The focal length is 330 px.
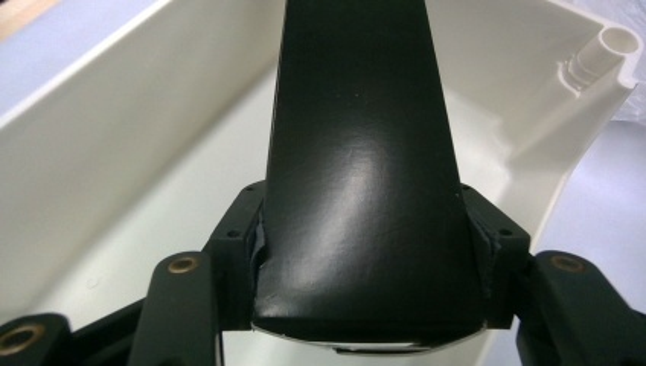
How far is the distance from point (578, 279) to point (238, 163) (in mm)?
181

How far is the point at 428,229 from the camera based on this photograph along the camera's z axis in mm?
85

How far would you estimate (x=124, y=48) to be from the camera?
0.14 meters

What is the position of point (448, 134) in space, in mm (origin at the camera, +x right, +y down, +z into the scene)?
(38, -14, 99)

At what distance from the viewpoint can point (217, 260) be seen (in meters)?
0.07

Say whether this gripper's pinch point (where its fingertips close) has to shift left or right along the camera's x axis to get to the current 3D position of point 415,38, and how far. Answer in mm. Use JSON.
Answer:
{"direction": "right", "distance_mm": 27}

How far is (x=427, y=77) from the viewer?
117 millimetres

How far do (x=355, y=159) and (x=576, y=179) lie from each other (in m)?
0.19

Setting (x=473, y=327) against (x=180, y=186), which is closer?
(x=473, y=327)

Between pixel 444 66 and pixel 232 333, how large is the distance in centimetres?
20.6

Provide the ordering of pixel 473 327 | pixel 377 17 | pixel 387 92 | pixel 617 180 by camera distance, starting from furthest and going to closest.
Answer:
pixel 617 180 → pixel 377 17 → pixel 387 92 → pixel 473 327

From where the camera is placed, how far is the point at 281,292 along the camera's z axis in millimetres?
79

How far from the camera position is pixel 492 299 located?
0.252 feet

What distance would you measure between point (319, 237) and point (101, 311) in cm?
15.7

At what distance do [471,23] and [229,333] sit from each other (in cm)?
21.5

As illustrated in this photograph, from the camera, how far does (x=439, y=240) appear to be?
84mm

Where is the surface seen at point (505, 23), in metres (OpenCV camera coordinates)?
(0.097, -0.084, 0.174)

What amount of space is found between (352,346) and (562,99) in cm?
17.0

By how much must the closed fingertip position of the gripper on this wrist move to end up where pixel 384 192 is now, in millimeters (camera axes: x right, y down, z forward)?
(6, -4, -23)

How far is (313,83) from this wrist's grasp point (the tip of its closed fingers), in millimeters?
44

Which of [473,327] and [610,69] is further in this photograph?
[610,69]

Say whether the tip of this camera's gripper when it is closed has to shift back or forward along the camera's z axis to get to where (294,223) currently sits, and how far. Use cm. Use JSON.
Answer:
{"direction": "back", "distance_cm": 2.6}

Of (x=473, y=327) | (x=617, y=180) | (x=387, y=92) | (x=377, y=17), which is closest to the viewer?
(x=473, y=327)

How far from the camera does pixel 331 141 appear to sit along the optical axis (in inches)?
3.88

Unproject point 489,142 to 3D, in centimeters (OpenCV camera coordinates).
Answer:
(11.2, -2.6, 21.7)

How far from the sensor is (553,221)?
0.656ft

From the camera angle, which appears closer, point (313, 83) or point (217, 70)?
point (313, 83)
